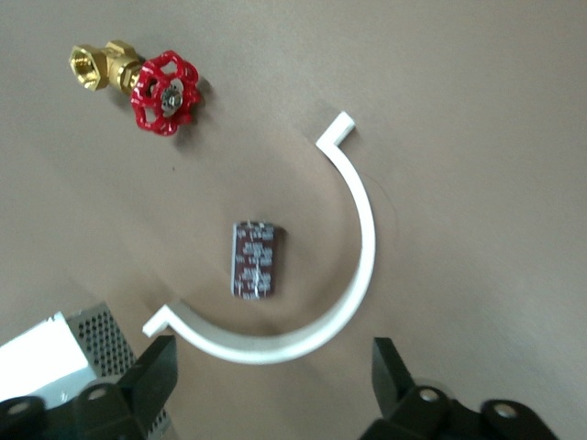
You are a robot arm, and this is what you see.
[INFO] claw alignment to the dark electrolytic capacitor (centimetres): left 1.6; up 4.8
[INFO] in-plane offset from the tool axis to the red handwheel (centimetres): left 6.9; up 13.4
[INFO] fingertip plane to the red handwheel (centimetres): 5.9
